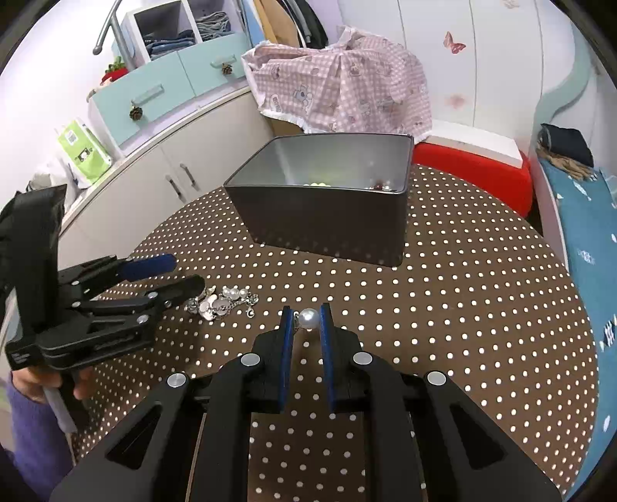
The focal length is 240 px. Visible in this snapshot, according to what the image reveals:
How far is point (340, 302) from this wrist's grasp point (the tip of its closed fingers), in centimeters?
4.6

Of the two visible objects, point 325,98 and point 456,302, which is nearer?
point 456,302

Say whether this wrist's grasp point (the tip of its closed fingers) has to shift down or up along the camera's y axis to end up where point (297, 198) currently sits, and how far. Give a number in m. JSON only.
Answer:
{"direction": "up", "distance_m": 0.077}

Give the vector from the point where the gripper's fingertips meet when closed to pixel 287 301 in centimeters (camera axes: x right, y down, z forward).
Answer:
(-1.4, -0.2, 5.0)

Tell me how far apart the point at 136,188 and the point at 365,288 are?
79.4 centimetres

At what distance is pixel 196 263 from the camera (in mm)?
236

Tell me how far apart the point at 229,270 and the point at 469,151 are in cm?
120.3

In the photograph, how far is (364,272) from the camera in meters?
0.180

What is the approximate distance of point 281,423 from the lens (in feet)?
0.398

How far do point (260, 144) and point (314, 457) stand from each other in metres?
1.094

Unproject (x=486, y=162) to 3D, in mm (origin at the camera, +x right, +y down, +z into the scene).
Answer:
(855, -441, 808)

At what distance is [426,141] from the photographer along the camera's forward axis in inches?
38.59

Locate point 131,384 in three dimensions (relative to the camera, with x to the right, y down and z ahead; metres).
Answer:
(-0.161, 0.119, 0.155)

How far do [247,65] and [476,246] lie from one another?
3.454ft

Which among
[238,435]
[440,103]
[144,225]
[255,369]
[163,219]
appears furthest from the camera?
[440,103]

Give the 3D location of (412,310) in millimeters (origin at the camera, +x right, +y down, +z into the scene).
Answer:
(75, 37, 149)

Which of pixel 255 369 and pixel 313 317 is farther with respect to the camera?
pixel 313 317

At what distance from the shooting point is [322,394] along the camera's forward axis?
12.8 centimetres

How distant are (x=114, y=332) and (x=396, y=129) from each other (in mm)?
1107

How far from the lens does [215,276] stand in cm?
21.7

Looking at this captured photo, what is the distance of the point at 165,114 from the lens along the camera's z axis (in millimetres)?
676

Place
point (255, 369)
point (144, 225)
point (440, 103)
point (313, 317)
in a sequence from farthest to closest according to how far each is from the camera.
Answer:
point (440, 103) → point (144, 225) → point (313, 317) → point (255, 369)

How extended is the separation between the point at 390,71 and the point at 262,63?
540 millimetres

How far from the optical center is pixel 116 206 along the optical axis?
1.919 feet

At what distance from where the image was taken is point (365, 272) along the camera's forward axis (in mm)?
179

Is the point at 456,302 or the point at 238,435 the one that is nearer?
the point at 238,435

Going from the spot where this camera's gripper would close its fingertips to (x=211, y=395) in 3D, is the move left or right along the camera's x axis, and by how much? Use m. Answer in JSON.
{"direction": "left", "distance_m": 0.029}
